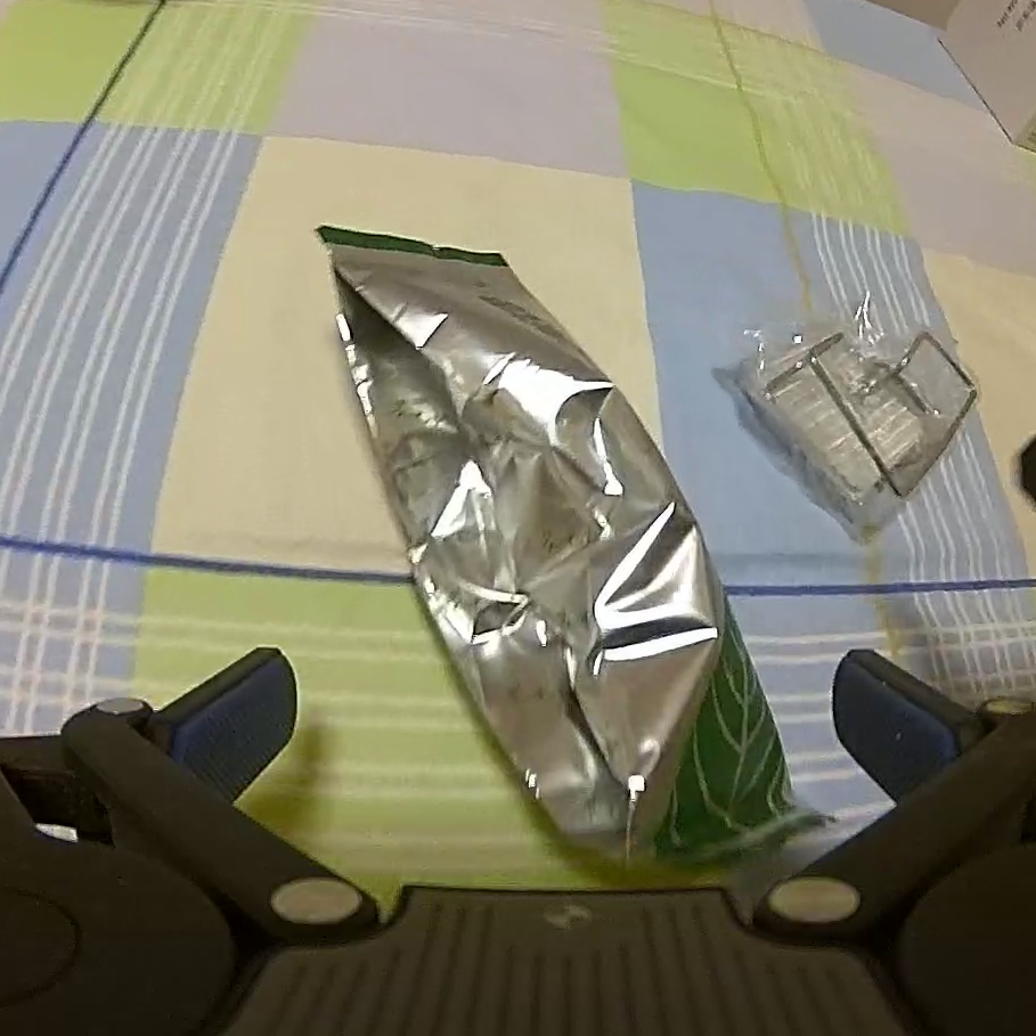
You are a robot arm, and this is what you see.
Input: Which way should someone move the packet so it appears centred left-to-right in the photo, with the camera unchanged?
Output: Left.
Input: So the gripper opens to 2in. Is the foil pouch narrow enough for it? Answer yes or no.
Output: No.
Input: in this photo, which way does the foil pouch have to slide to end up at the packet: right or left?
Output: Right.
